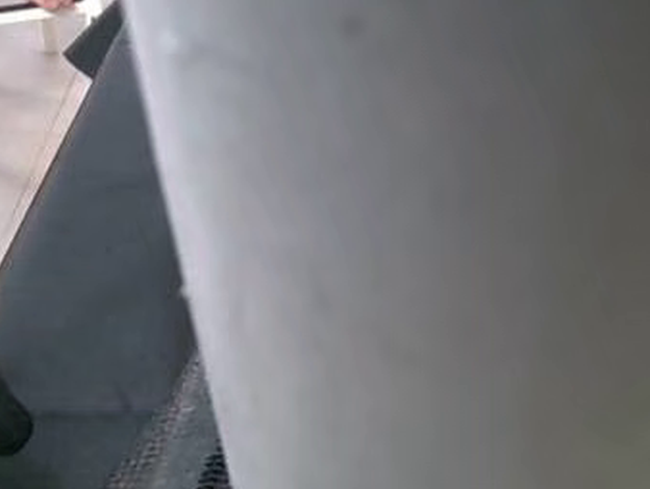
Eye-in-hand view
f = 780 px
> camera to the spot at pixel x=293, y=382 distance pls
0.054 metres
> Is distance camera to the leg at pixel x=537, y=183 smaller than 0.09 metres? Write 1 for yes and 0 for no.
1
> how far apart the leg at pixel x=537, y=183 and the spot at pixel x=118, y=472
0.044 metres
> From the camera, how far is the spot at pixel x=468, y=168?
0.042 metres
> how far away is the spot at pixel x=387, y=451 from the camera in this shot
0.054 metres
